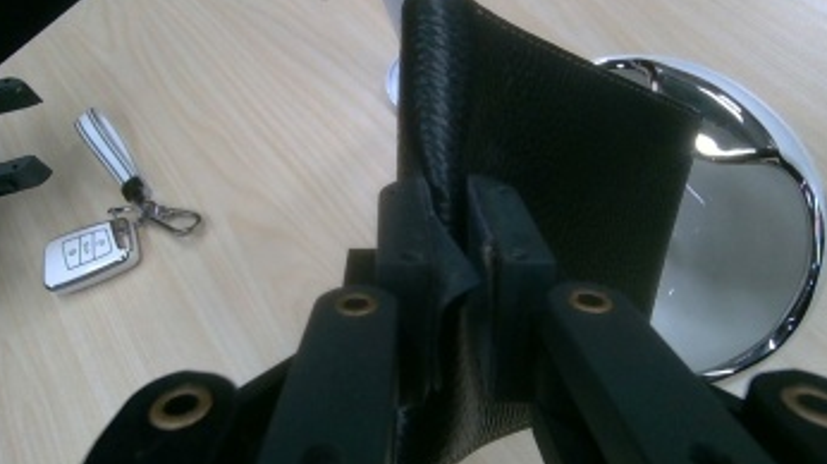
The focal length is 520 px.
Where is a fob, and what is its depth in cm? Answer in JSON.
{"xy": [96, 252], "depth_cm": 34.3}
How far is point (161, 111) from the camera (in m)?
0.395
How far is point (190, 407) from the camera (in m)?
0.060
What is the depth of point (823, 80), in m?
0.276
